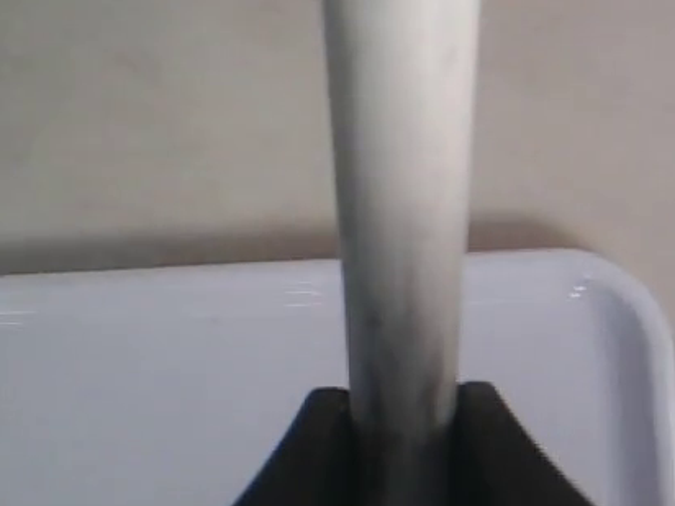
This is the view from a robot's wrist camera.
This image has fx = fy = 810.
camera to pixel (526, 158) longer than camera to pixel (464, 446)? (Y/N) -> Y.
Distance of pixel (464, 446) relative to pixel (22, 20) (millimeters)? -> 231 millimetres.
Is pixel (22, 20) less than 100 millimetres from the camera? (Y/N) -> N.
